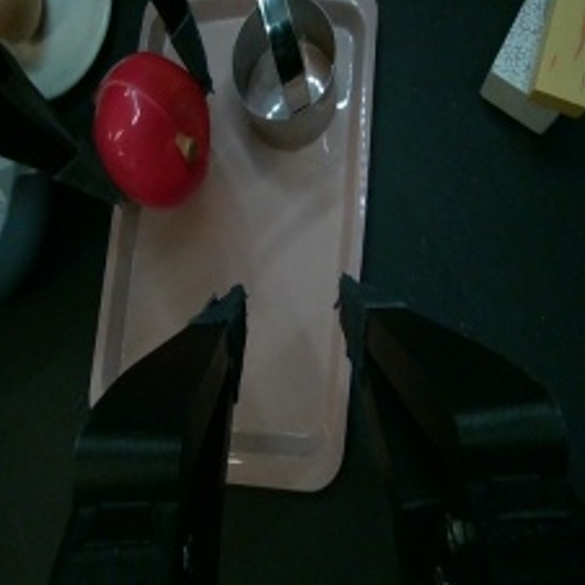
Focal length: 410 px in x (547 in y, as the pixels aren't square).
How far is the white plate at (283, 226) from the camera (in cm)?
26.0
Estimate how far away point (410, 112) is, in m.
0.234
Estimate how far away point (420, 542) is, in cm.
9.8
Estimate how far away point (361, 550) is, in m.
0.208
